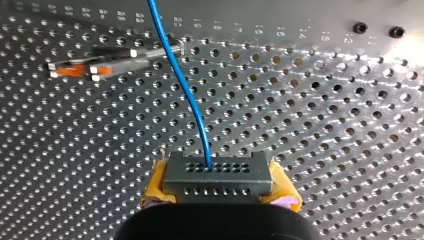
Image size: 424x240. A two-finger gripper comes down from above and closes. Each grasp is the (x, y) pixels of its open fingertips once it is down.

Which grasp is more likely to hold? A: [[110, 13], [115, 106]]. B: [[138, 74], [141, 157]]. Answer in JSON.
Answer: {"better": "A", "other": "finger_hits_object"}

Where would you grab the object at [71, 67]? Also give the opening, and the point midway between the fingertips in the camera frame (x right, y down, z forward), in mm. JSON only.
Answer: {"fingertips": [[100, 34], [107, 89]], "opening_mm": 33, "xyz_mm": [-66, -40, 183]}

